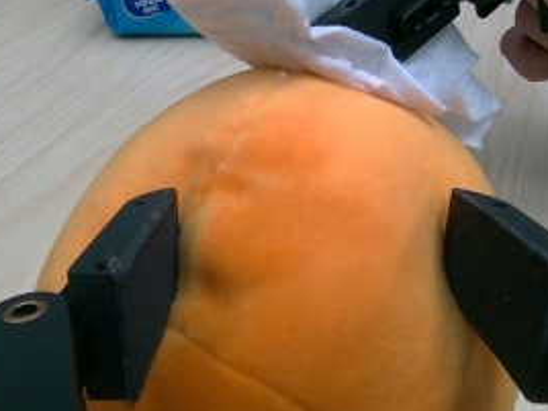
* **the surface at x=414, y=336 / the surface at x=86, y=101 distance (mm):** 247
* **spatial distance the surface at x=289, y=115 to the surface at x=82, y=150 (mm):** 177
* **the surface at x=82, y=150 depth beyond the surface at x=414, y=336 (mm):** 152
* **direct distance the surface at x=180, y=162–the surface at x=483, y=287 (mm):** 67
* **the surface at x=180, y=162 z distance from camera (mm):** 100
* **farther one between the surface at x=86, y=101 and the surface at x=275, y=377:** surface at x=86, y=101
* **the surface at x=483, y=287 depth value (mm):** 80
